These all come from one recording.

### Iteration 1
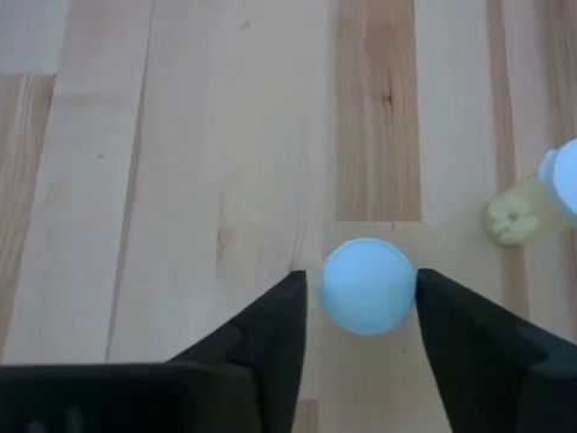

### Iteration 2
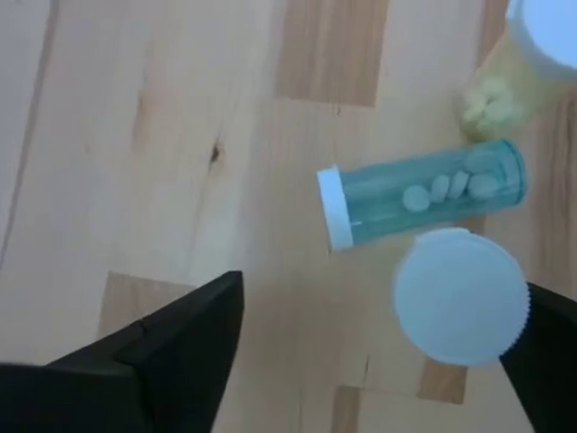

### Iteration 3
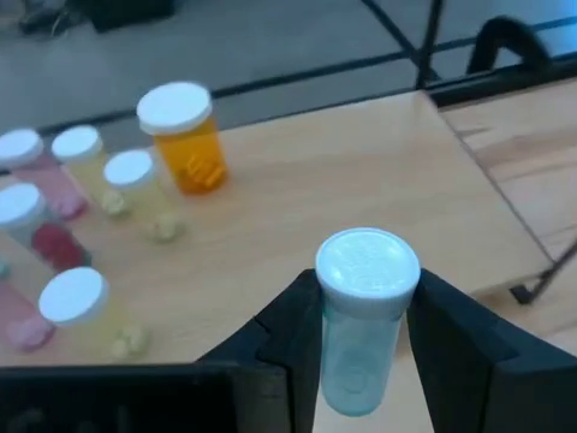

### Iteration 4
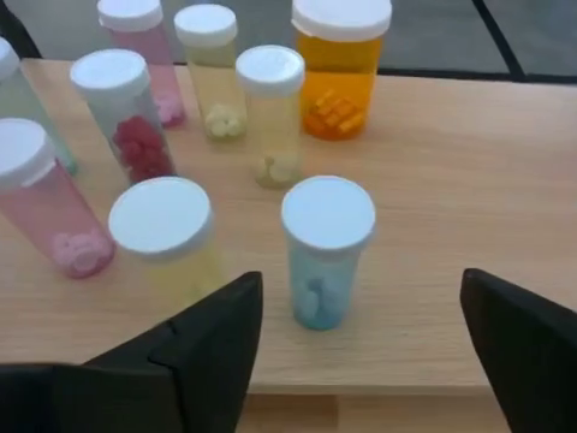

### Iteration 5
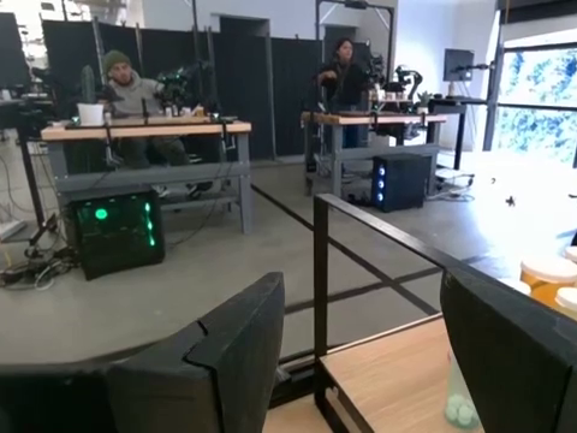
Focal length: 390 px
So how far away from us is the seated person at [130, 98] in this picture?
around 253.2 cm
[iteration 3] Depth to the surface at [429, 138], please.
around 31.0 cm
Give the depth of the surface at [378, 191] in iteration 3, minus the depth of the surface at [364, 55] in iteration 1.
9.3 cm
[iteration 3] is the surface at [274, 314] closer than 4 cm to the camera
no
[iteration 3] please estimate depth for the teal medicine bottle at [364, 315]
around 9.0 cm
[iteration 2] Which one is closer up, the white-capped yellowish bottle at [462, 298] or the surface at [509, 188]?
the white-capped yellowish bottle at [462, 298]
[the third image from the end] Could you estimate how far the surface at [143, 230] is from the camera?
around 27.1 cm
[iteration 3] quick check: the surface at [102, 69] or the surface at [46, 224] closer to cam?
the surface at [46, 224]
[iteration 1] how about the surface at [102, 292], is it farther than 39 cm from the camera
no
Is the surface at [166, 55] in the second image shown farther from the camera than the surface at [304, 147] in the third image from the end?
no
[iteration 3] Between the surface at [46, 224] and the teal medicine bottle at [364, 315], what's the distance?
around 20.5 cm
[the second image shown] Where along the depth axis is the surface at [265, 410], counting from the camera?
around 13.7 cm
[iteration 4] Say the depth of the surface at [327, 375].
around 14.0 cm
